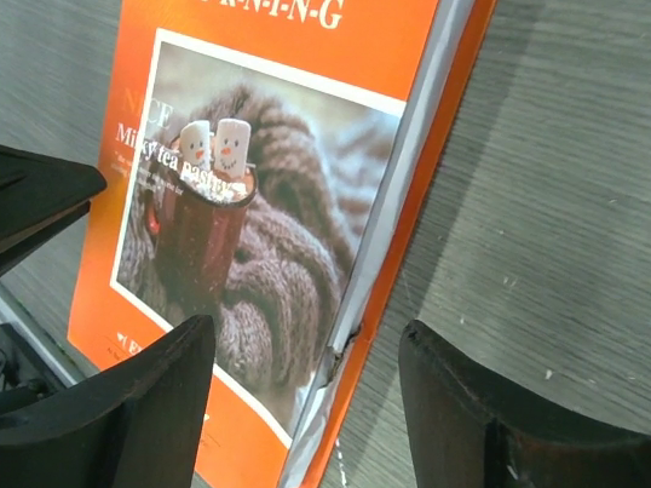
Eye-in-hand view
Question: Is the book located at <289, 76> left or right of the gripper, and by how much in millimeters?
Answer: It comes to 6 mm to the left.

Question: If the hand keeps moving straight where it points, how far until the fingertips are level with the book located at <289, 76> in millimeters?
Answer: Something like 98 mm.

